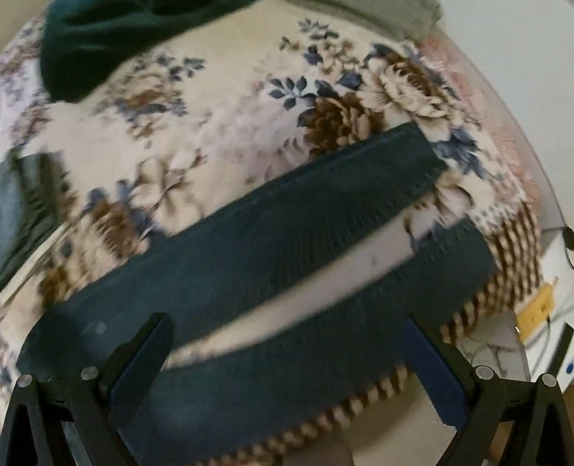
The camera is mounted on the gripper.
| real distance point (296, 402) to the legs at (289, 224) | 11.1 in |
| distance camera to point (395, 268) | 15.3 in |
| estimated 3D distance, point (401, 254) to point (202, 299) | 12.5 in |
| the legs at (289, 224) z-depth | 15.9 in |
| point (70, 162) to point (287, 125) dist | 19.2 in |
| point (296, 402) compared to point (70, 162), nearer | Point (296, 402) |
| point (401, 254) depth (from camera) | 15.5 in |
